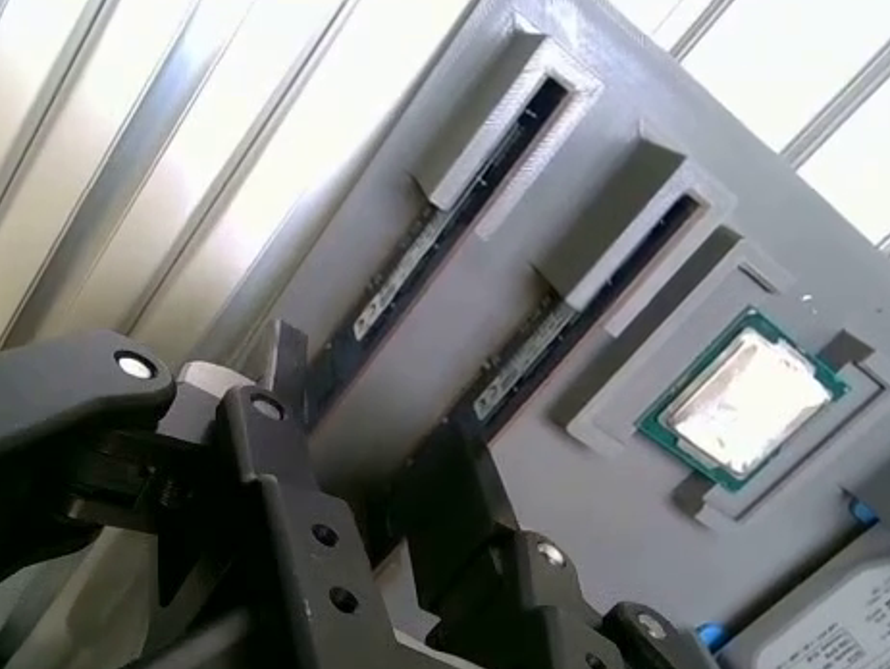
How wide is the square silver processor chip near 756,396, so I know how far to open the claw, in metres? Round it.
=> approx. 0.03 m
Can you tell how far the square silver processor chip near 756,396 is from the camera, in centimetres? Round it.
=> approx. 18 cm
